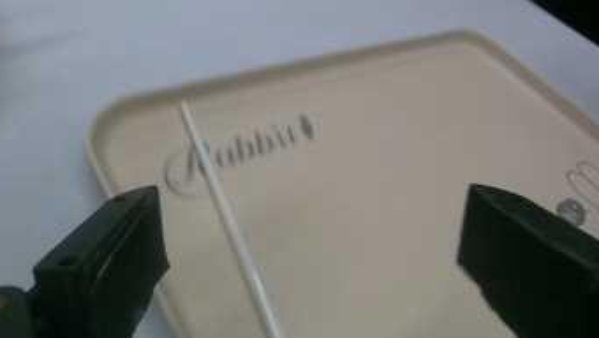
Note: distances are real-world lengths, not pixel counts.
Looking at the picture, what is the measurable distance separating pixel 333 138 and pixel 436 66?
0.152m

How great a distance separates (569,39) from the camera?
477 mm

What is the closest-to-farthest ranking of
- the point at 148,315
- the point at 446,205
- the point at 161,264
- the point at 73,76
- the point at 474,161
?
1. the point at 161,264
2. the point at 148,315
3. the point at 73,76
4. the point at 446,205
5. the point at 474,161

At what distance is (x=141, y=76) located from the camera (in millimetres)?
229

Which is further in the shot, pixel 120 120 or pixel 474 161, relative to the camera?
pixel 474 161

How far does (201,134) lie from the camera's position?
0.212 metres

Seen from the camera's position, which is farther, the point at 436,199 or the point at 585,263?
the point at 436,199

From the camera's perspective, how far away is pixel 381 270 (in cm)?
19.5

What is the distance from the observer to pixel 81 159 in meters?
0.182

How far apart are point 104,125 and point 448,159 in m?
0.215

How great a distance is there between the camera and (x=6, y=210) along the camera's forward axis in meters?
0.156

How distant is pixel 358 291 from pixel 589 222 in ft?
0.637

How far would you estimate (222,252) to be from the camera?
174mm

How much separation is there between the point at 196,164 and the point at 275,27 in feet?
0.520

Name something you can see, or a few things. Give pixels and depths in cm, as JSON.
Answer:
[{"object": "chopstick", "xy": [240, 252], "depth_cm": 17.6}, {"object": "tray", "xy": [391, 189], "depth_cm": 23.3}]

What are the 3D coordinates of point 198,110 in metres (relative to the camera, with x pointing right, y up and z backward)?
(-0.060, 0.035, -0.223)

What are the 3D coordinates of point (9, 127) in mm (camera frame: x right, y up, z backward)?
(-144, 21, -180)

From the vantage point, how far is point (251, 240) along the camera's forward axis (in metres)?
0.182
